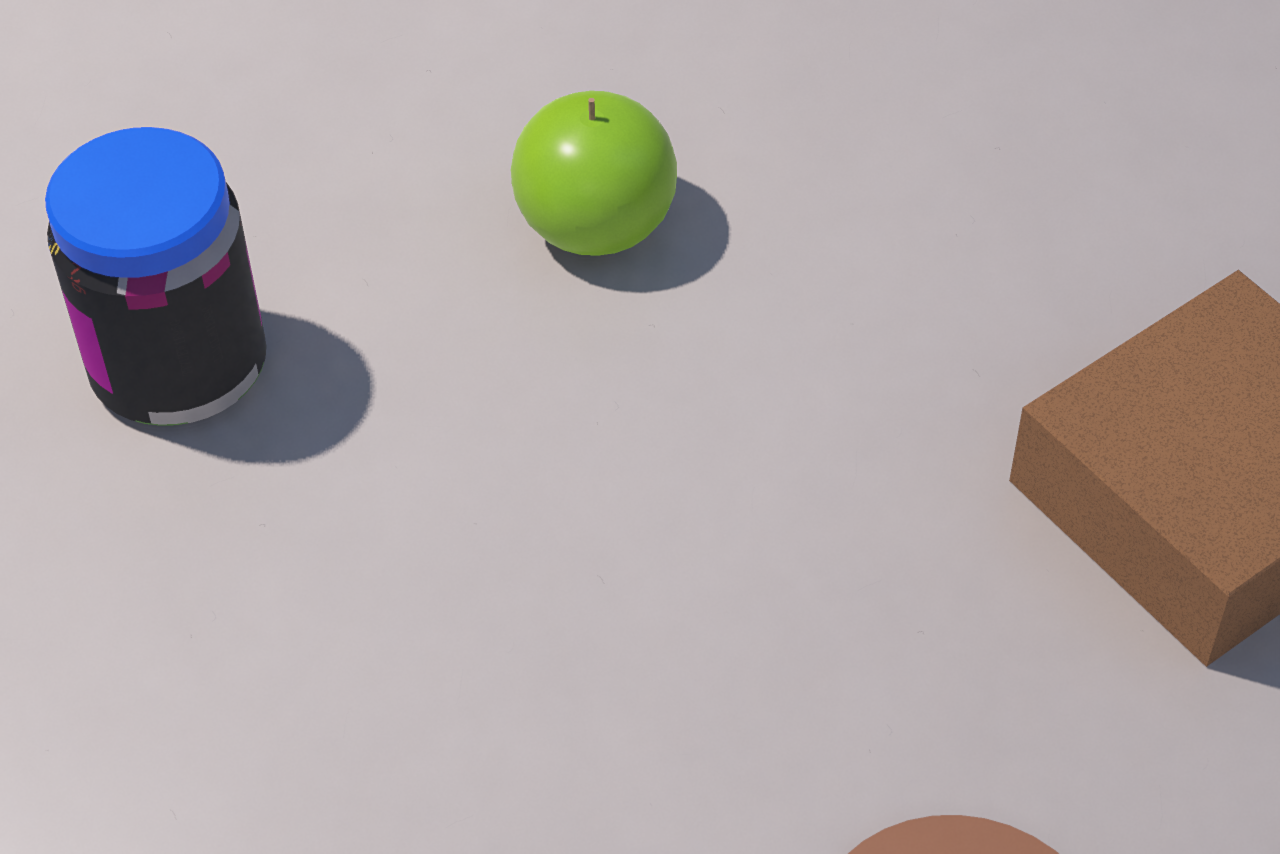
How far back from the lens is the box at (1173, 465) in centimeters? Answer: 88.6 cm
Looking at this photo, what's the depth of the spot at pixel (9, 256) in centimeters? Answer: 101.8 cm
What's the distance to the jar at (155, 275) from the camera position in centimeters? Answer: 89.4 cm
Need depth of the spot at pixel (1191, 327) from the camera. Use centimeters. Answer: 92.6 cm
The spot at pixel (545, 749) is how far from the camera in centimeters? Answer: 87.0 cm
What's the depth of the spot at pixel (105, 302) in this frame in centimeters? Answer: 89.9 cm
How far does the jar at (155, 275) sit from the box at (1173, 465) in centimeters? Answer: 37.7 cm
